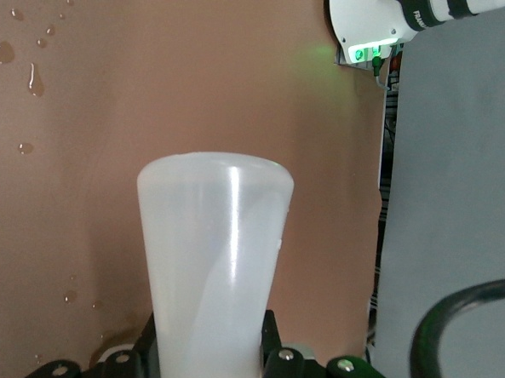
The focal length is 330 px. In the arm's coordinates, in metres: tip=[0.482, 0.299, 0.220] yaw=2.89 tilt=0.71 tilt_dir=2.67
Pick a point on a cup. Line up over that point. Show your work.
Cup: at (214, 208)
Spot straight below the gripper: (77, 223)
Gap right in the picture ≈ -0.010 m (measured parallel to the ground, though from here the point appears right of the landing spot)
Gap up in the picture ≈ 0.066 m
Picture right, in the arm's axes = (cos(yaw), sin(yaw)) = (cos(2.89), sin(2.89)) = (-0.969, 0.249)
Picture up, in the arm's axes = (-sin(yaw), cos(yaw)) = (-0.249, -0.969)
Move = gap right × picture right + gap up × picture up = -0.010 × (-0.969, 0.249) + 0.066 × (-0.249, -0.969) = (-0.007, -0.066) m
Target = tip + move = (0.482, 0.299) + (-0.007, -0.066) = (0.475, 0.233) m
Length of the move = √((-0.007)² + (-0.066)²) = 0.066 m
Lined up to begin with (within 0.02 m)? 0.066 ≥ 0.02, so no
